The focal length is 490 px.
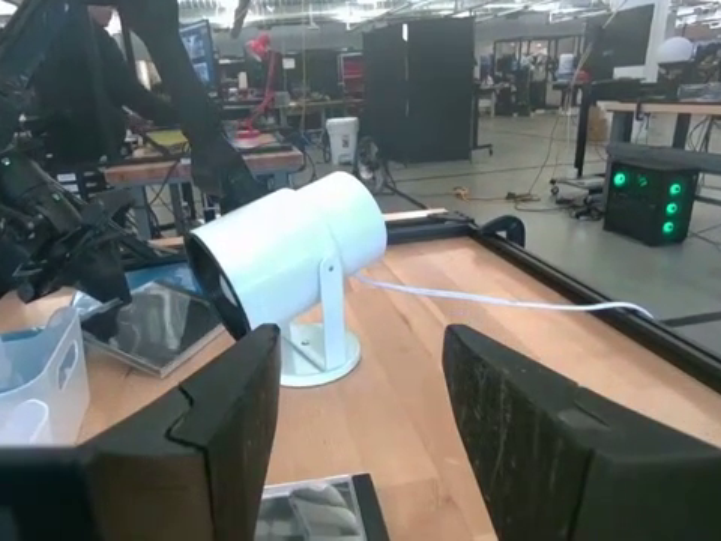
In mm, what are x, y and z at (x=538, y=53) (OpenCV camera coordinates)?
(1670, -2046, 4722)

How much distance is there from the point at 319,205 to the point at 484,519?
0.832 feet

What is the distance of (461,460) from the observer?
338 millimetres

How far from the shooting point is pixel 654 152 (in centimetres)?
350.7

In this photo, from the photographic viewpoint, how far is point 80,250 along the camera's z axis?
484 millimetres

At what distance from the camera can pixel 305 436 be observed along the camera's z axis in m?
0.367

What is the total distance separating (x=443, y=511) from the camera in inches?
11.70

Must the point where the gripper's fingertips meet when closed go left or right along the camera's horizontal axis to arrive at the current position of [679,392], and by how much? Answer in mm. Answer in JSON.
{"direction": "right", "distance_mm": 253}

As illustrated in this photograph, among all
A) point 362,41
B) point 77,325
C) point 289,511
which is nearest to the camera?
point 289,511

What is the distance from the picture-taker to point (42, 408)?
28.6 centimetres

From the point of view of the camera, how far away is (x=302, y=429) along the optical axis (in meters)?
0.376

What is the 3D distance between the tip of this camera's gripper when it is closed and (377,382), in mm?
337

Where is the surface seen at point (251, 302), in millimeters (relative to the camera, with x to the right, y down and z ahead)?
(-81, 24, 359)

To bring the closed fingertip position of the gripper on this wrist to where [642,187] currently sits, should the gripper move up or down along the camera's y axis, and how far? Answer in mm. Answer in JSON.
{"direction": "up", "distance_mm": 574}

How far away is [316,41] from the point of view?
166.17 inches

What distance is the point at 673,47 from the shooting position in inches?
136.86

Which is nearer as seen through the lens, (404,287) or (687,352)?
(687,352)

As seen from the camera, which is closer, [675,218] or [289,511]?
[289,511]

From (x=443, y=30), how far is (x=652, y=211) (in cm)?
237.4

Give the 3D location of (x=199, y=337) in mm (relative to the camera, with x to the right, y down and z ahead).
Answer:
(-174, 72, 515)

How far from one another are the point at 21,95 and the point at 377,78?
4.247m

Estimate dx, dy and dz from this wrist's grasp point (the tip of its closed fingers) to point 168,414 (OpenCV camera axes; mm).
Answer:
(-29, 1, -43)

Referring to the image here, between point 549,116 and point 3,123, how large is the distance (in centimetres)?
514.5

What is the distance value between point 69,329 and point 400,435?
270 millimetres

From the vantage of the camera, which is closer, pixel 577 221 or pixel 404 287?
pixel 404 287

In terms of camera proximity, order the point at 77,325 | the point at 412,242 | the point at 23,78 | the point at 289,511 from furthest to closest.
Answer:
the point at 412,242 → the point at 23,78 → the point at 77,325 → the point at 289,511

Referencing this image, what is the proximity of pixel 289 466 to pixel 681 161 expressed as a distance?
12.129 feet
